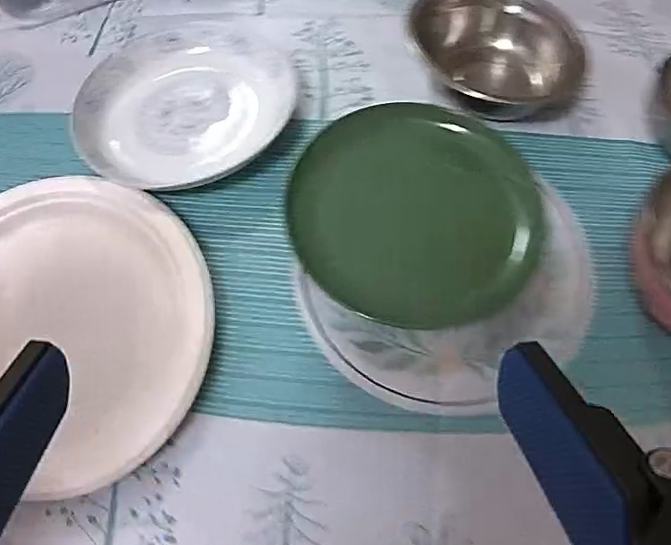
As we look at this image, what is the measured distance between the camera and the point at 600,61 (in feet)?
1.469

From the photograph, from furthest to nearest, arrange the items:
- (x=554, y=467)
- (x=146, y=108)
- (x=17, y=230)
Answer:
(x=146, y=108), (x=17, y=230), (x=554, y=467)

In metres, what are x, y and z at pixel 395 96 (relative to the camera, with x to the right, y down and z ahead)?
(0.050, -0.139, 0.424)

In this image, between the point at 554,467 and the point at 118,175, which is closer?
the point at 554,467

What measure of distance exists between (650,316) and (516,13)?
0.899ft

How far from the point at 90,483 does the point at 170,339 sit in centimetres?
10.1

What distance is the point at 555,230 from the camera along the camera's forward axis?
367 mm

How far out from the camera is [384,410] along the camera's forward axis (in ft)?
1.027

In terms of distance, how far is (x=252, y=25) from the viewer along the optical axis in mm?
465

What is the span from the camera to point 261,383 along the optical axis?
12.60 inches

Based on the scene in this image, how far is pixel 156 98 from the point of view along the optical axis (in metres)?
0.418

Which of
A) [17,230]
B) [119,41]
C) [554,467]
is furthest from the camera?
[119,41]

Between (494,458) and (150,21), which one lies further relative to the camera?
(150,21)

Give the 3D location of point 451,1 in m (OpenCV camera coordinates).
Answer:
(0.102, -0.224, 0.418)

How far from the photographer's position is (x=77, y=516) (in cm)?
27.7

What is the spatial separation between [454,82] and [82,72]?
32.9 cm

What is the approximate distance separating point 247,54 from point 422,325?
0.263 metres

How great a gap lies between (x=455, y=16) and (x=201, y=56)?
0.724ft

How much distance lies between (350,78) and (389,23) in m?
0.085

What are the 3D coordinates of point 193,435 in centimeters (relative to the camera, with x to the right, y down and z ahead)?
(-7.9, 9.6, 30.5)

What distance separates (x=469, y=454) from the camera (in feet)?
0.987

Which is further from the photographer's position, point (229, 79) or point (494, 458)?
point (229, 79)

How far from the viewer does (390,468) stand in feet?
0.976
